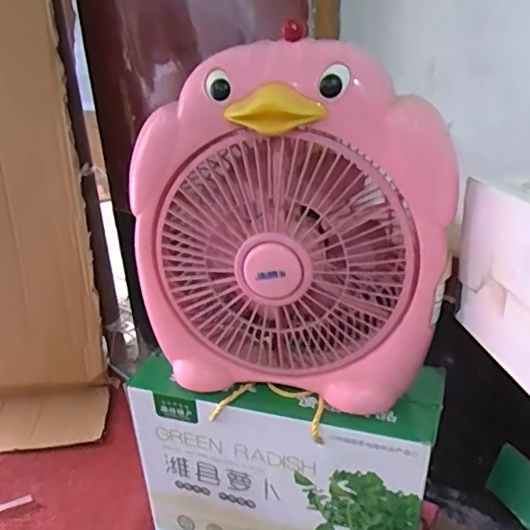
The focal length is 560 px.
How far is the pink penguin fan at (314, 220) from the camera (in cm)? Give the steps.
Opposite edges: (291, 27), (291, 386)
Real size: about 37.9 cm
Size in the image = 386 - 27 = 359 px
Distance from the camera = focal length * real size / size in the image = 560 * 37.9 / 359 = 59.1 cm
